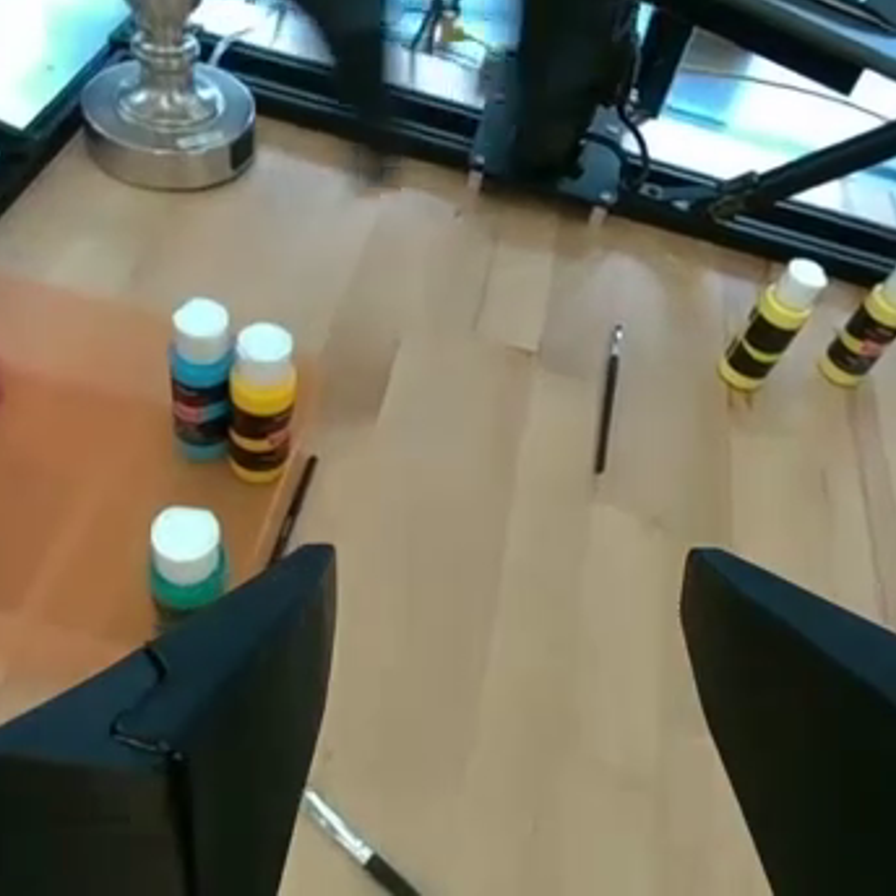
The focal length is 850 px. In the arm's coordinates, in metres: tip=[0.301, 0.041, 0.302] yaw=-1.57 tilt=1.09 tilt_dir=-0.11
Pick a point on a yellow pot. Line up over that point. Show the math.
Yellow pot: at (261, 399)
Where the gripper would land: below the picture
Gap right in the picture ≈ -0.051 m
Gap up in the picture ≈ 0.236 m
Picture right, in the arm's axes = (cos(yaw), sin(yaw)) = (cos(-1.57), sin(-1.57)) = (0.001, -1.000)
Picture up, in the arm's axes = (-sin(yaw), cos(yaw)) = (1.000, 0.001)
Move = gap right × picture right + gap up × picture up = -0.051 × (0.001, -1.000) + 0.236 × (1.000, 0.001) = (0.236, 0.051) m
Target = tip + move = (0.301, 0.041) + (0.236, 0.051) = (0.537, 0.092) m
Length of the move = √(0.236² + 0.051²) = 0.241 m
Lined up before moving (within 0.02 m)? 0.241 ≥ 0.02, so no
